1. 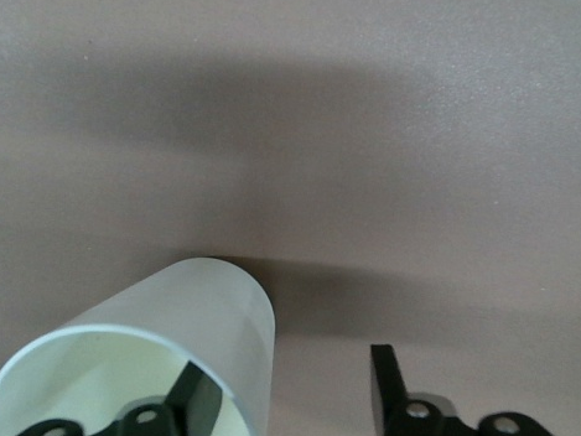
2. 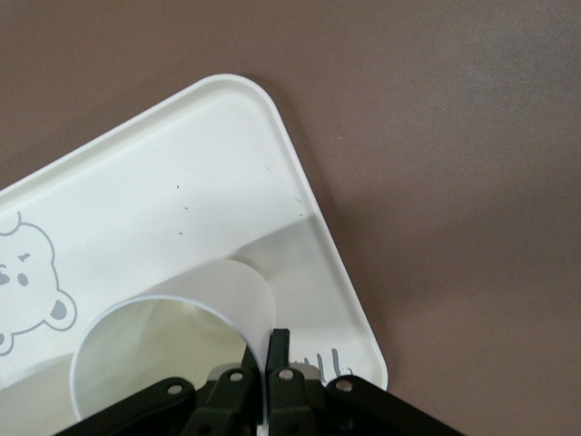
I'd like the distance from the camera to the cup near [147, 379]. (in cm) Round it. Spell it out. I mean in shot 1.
Twenty centimetres.
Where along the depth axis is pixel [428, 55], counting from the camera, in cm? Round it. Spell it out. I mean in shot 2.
Nineteen centimetres.
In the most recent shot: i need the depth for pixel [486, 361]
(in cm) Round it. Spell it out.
Twenty-one centimetres.
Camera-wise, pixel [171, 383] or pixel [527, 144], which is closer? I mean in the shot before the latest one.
Pixel [527, 144].
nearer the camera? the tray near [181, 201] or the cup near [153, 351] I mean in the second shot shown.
The cup.
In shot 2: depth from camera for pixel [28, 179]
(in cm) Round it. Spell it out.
Twenty-three centimetres.
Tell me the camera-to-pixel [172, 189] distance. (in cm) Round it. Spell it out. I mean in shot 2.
Twenty-two centimetres.
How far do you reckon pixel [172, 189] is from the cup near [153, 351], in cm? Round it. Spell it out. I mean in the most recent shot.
Ten centimetres.
